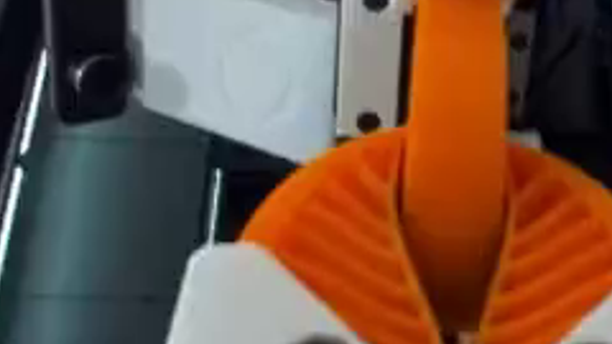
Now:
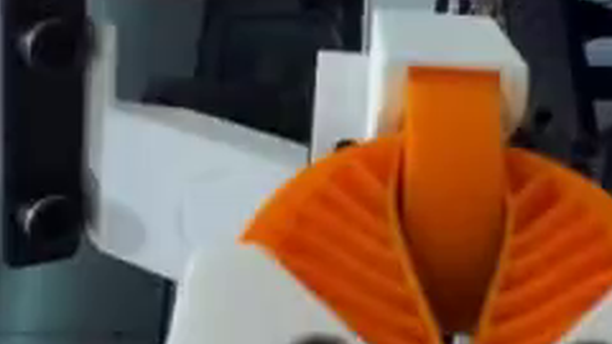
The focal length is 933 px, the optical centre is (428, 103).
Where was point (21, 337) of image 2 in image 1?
[58, 287]
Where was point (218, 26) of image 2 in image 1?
out of view
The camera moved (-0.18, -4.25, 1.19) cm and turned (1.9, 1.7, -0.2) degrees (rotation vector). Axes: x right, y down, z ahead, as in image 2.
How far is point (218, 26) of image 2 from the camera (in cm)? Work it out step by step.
Same point in image 1: out of view, so can't triangulate
Estimated depth ≈ 343.4 cm
